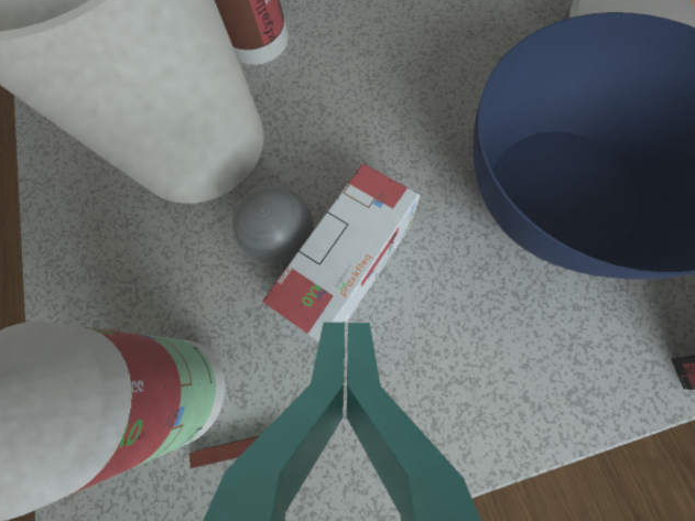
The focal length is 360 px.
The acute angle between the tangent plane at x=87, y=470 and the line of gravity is 1°.
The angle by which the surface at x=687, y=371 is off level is 90°.
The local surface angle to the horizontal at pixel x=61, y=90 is 89°.
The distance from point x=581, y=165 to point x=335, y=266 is 193 millimeters.
